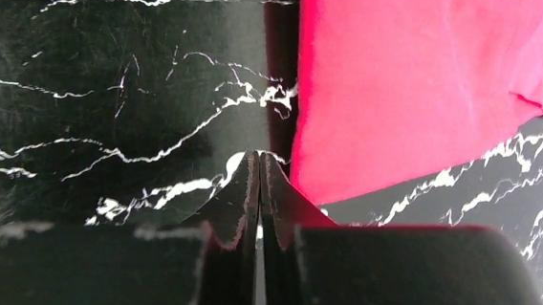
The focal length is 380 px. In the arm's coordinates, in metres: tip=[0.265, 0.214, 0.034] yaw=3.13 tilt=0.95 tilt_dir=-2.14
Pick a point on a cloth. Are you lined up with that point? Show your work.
Cloth: at (432, 34)
Where the gripper would land, going straight down: (228, 152)
Offset right in the image ≈ 0.115 m
Offset up in the image ≈ 0.055 m
Image right, in the arm's axes = (cos(yaw), sin(yaw)) = (cos(3.13), sin(3.13)) = (-1.000, 0.012)
Image up, in the arm's axes = (-sin(yaw), cos(yaw)) = (-0.012, -1.000)
Move = offset right × image right + offset up × image up = 0.115 × (-1.000, 0.012) + 0.055 × (-0.012, -1.000) = (-0.116, -0.054) m
Goal = tip + move = (0.265, 0.214) + (-0.116, -0.054) = (0.149, 0.160) m
Distance to move = √((-0.116)² + (-0.054)²) = 0.128 m
Lined up (within 0.02 m)? 0.128 ≥ 0.02, so no
